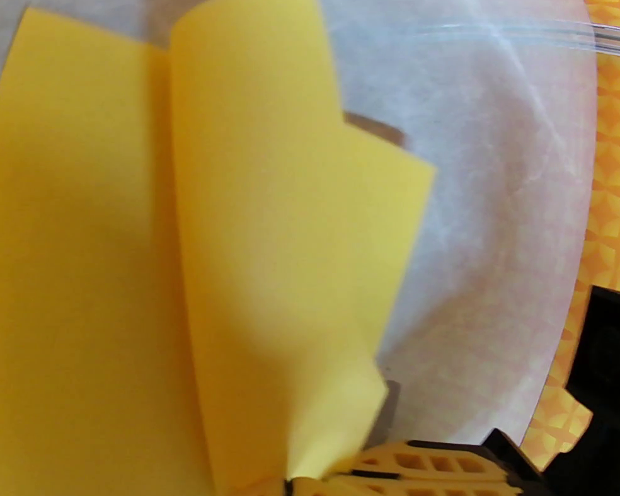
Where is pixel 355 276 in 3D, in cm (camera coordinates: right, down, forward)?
(1.1, 0.7, 10.2)

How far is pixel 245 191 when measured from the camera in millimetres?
73

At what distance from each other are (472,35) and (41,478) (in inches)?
6.92

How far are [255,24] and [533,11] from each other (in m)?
0.207

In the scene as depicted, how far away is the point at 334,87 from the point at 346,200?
25 mm

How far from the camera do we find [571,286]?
44.7cm

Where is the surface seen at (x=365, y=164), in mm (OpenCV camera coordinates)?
(13, -19, 97)

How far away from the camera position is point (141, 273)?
0.064m

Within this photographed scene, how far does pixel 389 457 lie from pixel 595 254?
552mm

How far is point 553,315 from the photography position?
372 millimetres

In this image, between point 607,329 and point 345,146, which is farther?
point 607,329

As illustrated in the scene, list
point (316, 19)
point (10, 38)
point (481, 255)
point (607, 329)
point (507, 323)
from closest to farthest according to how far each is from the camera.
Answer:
1. point (10, 38)
2. point (316, 19)
3. point (607, 329)
4. point (481, 255)
5. point (507, 323)

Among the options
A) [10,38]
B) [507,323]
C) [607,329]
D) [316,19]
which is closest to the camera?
[10,38]

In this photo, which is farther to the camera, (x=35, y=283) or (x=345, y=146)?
(x=345, y=146)

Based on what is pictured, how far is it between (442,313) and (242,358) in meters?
0.092

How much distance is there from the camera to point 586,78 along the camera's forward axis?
0.352 metres

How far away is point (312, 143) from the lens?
0.082 metres

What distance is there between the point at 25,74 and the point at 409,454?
0.142 m

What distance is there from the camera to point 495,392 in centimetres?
25.2

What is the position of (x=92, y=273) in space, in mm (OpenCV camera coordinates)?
(-32, 3, 58)

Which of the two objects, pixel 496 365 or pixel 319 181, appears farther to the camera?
pixel 496 365

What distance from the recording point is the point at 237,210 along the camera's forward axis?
0.073 m

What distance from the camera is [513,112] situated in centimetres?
17.0
